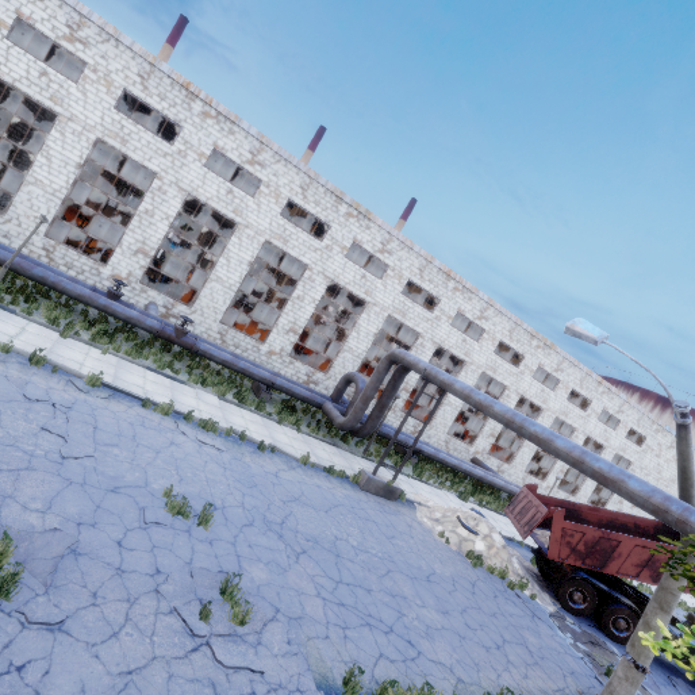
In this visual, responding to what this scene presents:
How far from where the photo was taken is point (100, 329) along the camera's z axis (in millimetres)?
15461

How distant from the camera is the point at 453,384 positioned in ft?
50.6

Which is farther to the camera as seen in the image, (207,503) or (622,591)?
(622,591)

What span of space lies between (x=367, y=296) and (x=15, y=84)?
19.6 m

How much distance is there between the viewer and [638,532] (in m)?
19.4

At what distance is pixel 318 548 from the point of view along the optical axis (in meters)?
11.0

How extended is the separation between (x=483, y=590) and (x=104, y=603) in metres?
12.0

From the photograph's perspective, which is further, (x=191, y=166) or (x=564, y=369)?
(x=564, y=369)

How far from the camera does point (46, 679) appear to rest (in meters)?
4.94

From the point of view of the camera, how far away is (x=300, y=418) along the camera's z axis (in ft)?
63.9

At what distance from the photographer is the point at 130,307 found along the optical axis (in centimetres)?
1766

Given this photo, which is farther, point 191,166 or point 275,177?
point 275,177

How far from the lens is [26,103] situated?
23117 mm

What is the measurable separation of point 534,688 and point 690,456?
6.34 m

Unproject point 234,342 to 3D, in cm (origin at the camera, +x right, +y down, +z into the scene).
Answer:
(-629, -32, 2350)

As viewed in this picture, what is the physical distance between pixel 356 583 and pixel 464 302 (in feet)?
71.4

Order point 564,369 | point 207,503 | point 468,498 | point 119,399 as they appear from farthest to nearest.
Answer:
point 564,369, point 468,498, point 119,399, point 207,503

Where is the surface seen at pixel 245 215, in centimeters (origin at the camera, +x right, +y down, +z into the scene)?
(-537, -693, 2179)

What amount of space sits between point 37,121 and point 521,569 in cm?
3654

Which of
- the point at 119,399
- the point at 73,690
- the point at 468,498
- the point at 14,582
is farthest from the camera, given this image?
the point at 468,498

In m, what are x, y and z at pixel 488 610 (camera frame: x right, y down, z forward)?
(3.99, 7.48, 13.39)

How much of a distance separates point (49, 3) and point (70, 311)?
12.9m

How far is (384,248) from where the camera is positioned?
84.0 ft
